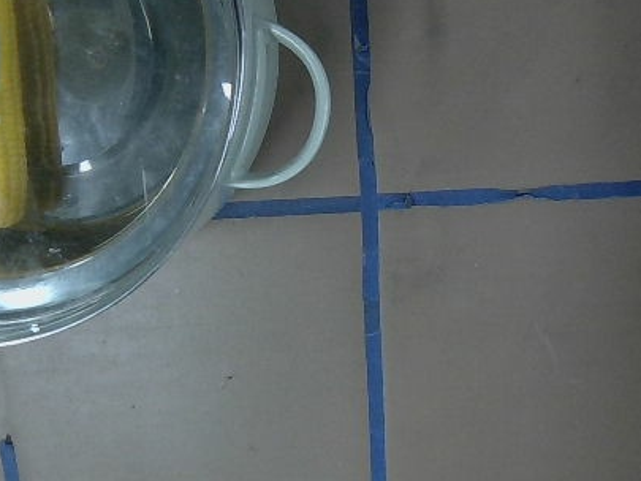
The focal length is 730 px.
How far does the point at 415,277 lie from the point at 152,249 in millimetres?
188

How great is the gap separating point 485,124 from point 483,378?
16.0cm

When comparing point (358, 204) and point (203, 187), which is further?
point (358, 204)

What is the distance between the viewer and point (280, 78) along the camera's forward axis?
42.3 centimetres

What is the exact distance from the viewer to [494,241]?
442 mm

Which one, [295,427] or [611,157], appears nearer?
[611,157]

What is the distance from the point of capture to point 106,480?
0.488 meters

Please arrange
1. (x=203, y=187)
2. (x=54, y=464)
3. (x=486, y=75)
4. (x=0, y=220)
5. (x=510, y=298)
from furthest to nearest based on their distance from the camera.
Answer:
(x=54, y=464)
(x=510, y=298)
(x=486, y=75)
(x=0, y=220)
(x=203, y=187)

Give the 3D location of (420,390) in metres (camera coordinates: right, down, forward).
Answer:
(0.064, 0.096, 0.466)

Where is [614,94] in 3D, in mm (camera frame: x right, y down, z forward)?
(170, -84, 420)

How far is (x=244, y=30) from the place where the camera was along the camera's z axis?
296 mm

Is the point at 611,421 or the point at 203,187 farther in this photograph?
the point at 611,421

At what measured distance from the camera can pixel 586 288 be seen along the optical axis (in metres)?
0.447

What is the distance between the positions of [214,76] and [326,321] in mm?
198

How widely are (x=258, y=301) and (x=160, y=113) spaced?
13.3 centimetres

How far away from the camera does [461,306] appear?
452mm

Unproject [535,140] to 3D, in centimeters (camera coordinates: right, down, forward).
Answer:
(12.6, -5.9, 42.8)

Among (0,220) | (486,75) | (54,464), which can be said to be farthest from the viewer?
(54,464)

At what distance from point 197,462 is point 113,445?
56 mm

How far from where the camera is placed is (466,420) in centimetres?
47.0

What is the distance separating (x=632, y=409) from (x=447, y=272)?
0.152 metres

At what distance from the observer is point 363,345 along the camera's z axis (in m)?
0.460

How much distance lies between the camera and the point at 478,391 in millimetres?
465
